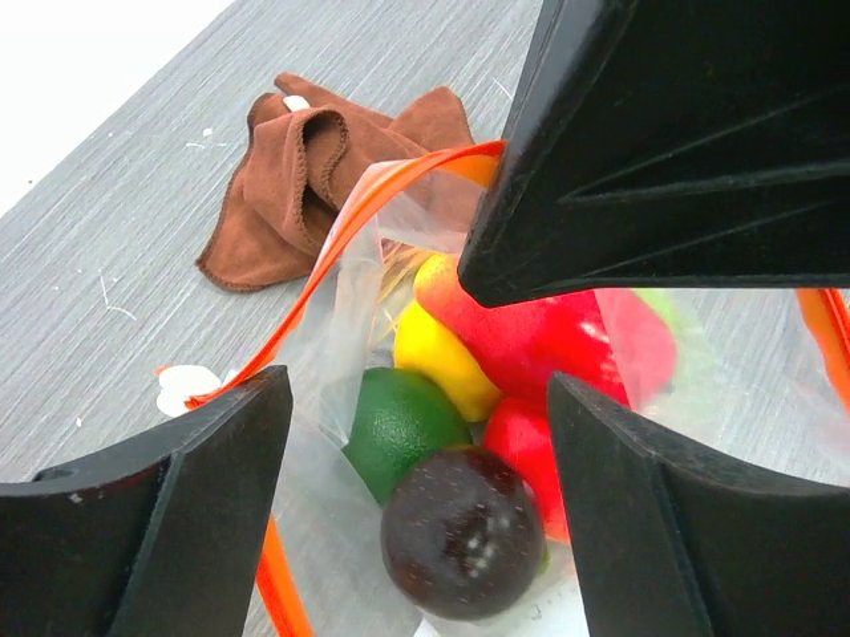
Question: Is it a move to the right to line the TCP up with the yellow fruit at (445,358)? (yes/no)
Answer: Yes

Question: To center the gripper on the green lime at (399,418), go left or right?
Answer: Left, that's it.

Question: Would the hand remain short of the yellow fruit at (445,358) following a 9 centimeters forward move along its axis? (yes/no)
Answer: No

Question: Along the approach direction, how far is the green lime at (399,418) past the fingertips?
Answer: About 1.5 inches.

